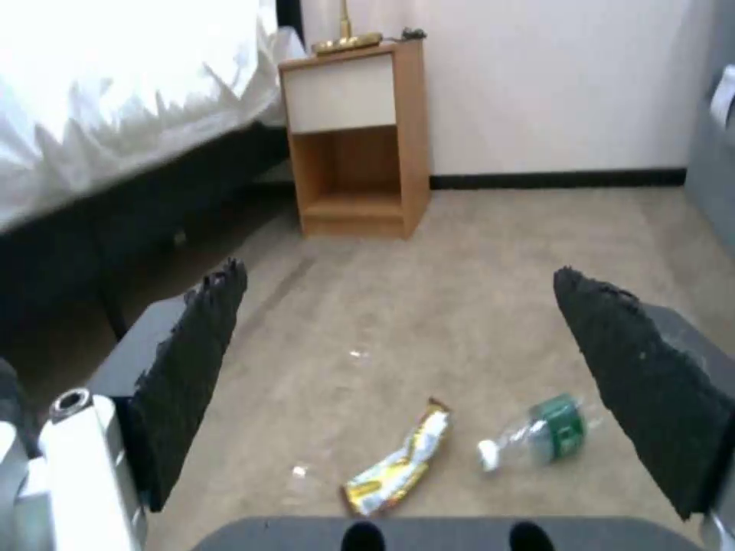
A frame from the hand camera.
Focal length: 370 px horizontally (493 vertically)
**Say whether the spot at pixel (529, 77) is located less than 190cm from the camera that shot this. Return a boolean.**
true

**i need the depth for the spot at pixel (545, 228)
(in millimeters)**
around 1143mm

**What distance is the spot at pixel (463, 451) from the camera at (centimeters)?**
around 60.1cm

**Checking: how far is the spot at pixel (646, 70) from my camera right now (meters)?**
around 1.145m

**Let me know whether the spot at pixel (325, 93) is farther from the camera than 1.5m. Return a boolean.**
false

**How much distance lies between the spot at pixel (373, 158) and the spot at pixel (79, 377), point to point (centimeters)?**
around 105.1cm

